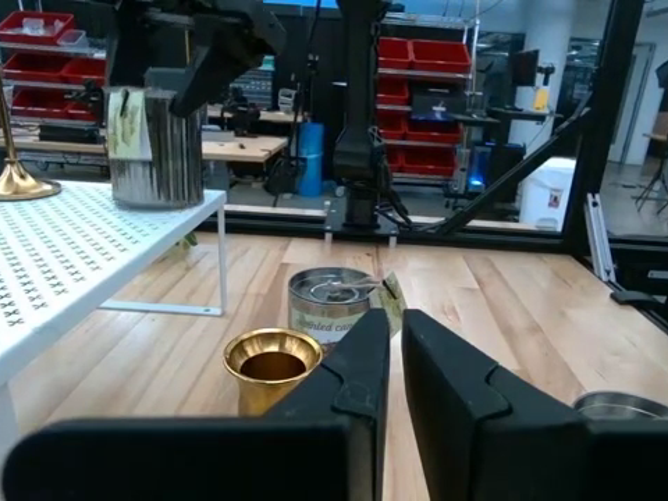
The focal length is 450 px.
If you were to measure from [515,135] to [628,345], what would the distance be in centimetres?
348.6

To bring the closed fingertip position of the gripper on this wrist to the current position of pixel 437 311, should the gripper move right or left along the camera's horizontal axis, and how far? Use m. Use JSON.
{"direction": "right", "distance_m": 0.109}

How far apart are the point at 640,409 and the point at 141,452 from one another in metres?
0.28

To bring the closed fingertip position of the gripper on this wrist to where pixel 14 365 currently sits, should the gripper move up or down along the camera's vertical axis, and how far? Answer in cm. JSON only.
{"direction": "down", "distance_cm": 2.7}

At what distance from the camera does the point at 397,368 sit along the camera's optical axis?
1.366 ft

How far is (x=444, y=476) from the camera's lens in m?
0.07

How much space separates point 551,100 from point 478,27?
113.1cm

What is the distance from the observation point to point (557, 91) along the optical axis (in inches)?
144.20

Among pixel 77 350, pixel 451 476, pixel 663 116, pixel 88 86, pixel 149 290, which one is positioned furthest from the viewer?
pixel 663 116

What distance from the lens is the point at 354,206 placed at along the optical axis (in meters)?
0.76

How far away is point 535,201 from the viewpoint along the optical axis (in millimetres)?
3434

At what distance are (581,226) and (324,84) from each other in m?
4.17

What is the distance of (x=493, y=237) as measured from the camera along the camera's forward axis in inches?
29.63

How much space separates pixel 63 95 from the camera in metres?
3.82

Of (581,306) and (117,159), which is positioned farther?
(581,306)

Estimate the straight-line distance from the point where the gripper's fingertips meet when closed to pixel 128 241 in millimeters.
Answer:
257

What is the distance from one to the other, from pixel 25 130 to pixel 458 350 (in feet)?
9.08

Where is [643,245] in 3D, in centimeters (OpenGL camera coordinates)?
(52.6, 0.8, -73.5)

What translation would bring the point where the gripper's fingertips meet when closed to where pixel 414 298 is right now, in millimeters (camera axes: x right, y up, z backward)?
(86, -40, -456)

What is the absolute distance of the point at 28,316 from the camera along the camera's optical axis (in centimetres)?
21.2

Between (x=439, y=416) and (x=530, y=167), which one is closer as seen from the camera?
(x=439, y=416)

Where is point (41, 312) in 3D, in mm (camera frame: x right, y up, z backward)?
(-138, -29, -217)

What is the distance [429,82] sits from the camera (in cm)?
428.2

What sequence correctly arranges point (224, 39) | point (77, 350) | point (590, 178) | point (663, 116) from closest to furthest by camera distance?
point (224, 39) < point (77, 350) < point (590, 178) < point (663, 116)

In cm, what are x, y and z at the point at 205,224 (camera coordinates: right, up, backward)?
(-21.4, 4.3, -76.3)

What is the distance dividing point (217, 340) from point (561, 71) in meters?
4.41

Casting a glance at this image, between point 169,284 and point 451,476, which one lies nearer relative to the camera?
point 451,476
